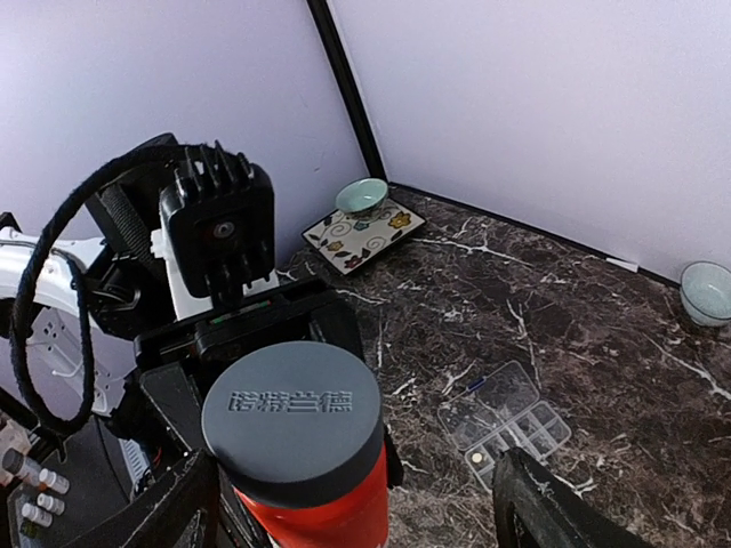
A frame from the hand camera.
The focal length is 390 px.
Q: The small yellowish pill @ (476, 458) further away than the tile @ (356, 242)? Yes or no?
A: No.
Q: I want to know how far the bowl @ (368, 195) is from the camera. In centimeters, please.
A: Roughly 84.0 centimeters.
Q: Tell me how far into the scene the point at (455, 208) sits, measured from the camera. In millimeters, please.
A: Roughly 808 millimeters.
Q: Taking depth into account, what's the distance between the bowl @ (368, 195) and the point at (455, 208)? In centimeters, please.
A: Roughly 18.9 centimeters.
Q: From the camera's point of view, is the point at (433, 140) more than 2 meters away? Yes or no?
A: No.
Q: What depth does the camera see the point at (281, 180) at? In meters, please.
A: Roughly 0.846 meters.
